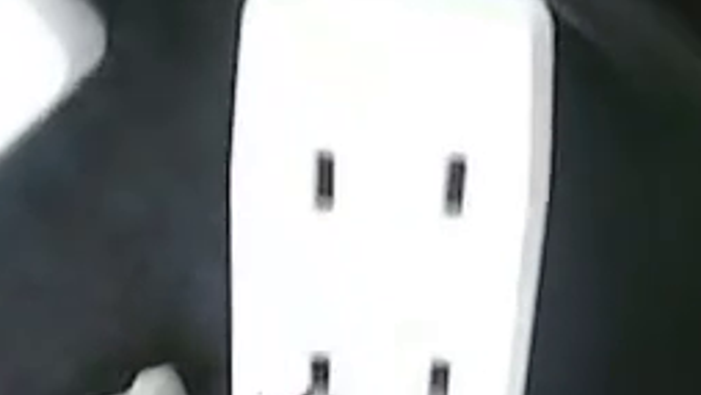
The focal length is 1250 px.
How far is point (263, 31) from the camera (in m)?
0.108
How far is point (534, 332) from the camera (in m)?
0.144
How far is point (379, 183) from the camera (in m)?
0.113
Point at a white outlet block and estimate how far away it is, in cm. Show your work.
Pixel: (390, 153)
Opposite edges: (232, 160), (549, 170)
Span in pixels = sqrt((549 - 232)**2 + (170 - 160)**2) = 317 px
Real span ~ 2.9 cm
Distance = focal length * real span / span in pixels = 1250 * 2.9 / 317 = 11.4 cm
